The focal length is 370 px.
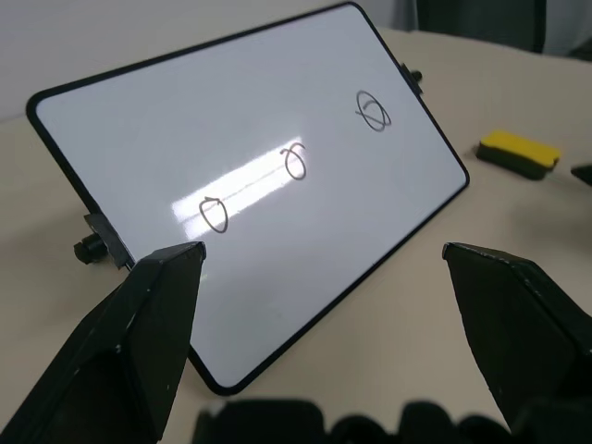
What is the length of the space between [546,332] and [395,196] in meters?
0.27

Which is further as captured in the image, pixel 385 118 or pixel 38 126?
pixel 385 118

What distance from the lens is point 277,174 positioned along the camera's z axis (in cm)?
28.3

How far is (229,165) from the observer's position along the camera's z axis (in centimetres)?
26.6

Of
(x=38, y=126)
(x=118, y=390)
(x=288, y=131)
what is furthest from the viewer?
(x=288, y=131)

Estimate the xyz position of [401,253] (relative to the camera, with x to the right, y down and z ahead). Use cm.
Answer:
(9.2, 2.6, 31.6)

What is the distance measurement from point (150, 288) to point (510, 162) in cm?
41.5

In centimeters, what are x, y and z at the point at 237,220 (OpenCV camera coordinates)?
(-4.2, -0.2, 25.9)

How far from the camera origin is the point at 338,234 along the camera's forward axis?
294 mm

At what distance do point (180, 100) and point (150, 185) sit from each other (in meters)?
0.07

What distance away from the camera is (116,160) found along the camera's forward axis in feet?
0.76

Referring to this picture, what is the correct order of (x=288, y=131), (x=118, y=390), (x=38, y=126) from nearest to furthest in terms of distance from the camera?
(x=118, y=390)
(x=38, y=126)
(x=288, y=131)

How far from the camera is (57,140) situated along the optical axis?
0.713 feet

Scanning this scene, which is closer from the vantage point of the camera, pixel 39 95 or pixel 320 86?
pixel 39 95

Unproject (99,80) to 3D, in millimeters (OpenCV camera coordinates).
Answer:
(-128, -94, 234)

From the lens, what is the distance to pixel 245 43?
0.30 m

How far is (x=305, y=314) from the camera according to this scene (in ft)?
0.87

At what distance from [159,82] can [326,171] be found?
142mm

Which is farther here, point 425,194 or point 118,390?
point 425,194

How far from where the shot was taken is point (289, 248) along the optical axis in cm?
27.3

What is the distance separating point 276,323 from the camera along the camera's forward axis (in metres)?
0.25

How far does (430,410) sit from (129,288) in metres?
0.06
